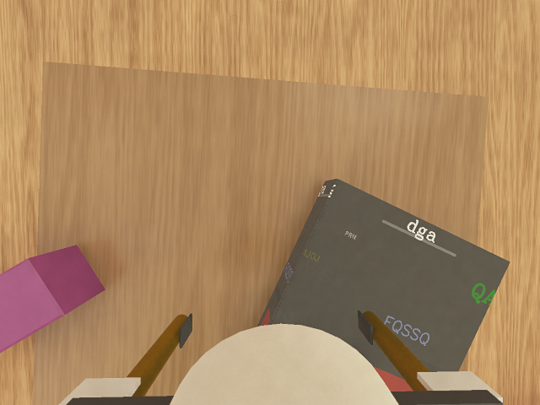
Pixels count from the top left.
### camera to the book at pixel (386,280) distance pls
Close to 6.8 inches.

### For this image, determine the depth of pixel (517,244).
Roughly 8.2 inches.

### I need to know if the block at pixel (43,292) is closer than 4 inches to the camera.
Nope

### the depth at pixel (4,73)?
Approximately 7.2 inches.

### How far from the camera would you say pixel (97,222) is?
7.5 inches, roughly.

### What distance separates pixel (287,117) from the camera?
Close to 7.7 inches.

